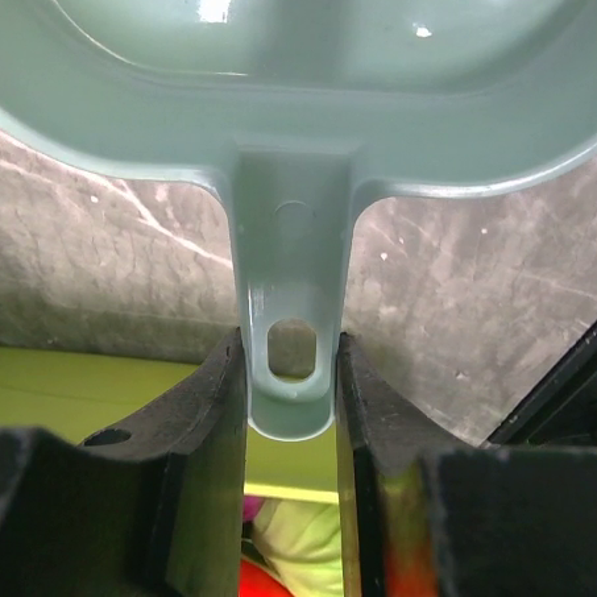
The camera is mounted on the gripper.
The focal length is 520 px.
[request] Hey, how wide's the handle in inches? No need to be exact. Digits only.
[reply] 1
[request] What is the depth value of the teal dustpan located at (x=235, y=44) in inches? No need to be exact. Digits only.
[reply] 4
